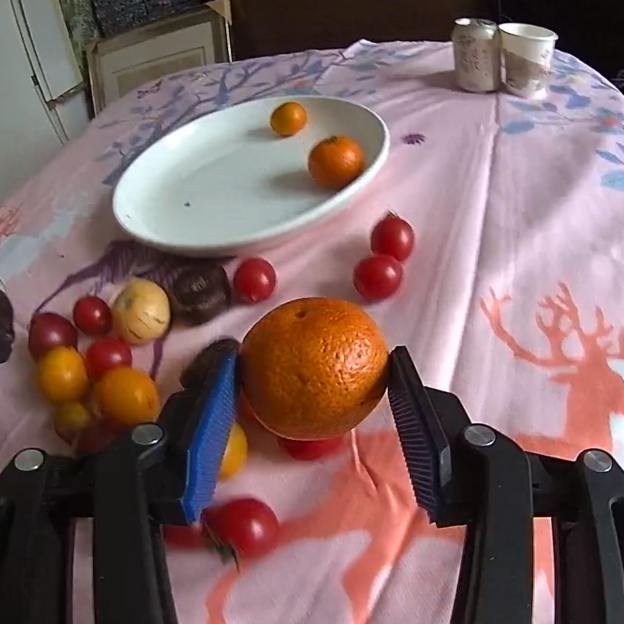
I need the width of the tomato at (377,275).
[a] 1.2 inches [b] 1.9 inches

a

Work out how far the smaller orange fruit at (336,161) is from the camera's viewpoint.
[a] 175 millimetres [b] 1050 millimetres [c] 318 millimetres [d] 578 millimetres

c

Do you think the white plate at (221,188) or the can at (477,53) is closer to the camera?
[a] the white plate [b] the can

a

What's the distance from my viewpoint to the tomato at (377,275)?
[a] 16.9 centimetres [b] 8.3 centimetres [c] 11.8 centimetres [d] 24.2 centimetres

d

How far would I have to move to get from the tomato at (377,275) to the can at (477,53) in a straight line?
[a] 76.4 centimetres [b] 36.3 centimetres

b

